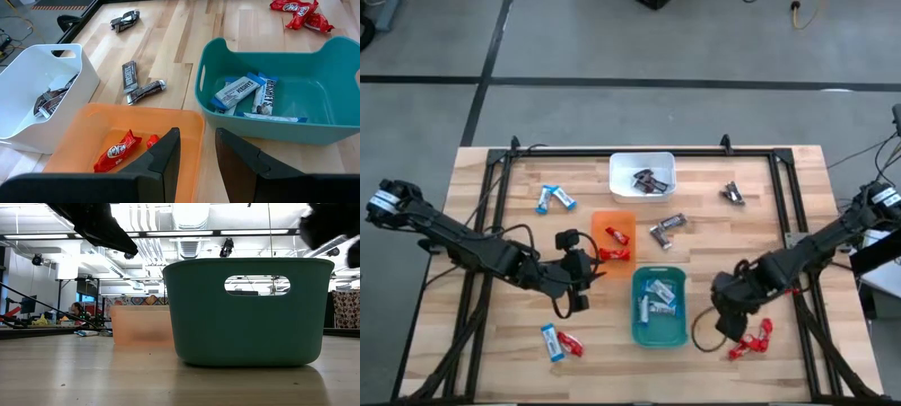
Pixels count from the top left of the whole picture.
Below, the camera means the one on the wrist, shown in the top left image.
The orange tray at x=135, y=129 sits nineteen centimetres from the gripper's fingertips.
